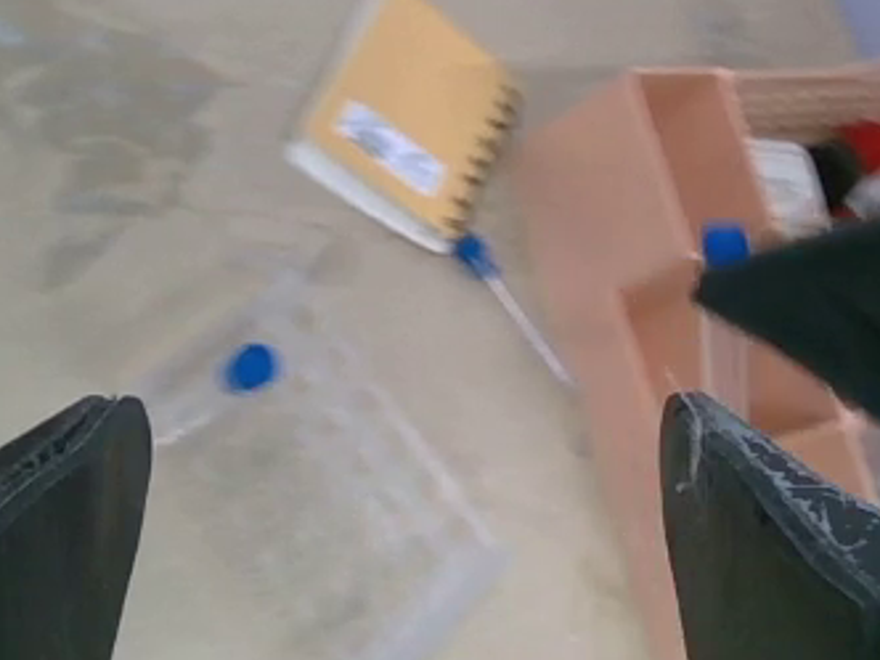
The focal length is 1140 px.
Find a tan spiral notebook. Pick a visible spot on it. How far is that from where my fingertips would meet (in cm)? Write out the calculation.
Where the fingertips would meet: at (399, 421), depth ~ 14.8 cm
Tan spiral notebook: at (406, 117), depth ~ 49.6 cm
Ahead = object depth - fingertip depth = 49.6 - 14.8 = 34.8 cm
Right of the fingertips ~ -1.5 cm
Down from the fingertips ~ -7.3 cm
Distance = sqrt(ahead**2 + right**2 + down**2) = sqrt(34.8**2 + (-1.5)**2 + (-7.3)**2) = 35.6 cm
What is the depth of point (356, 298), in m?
0.461
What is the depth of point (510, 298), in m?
0.511
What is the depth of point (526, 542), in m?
0.470
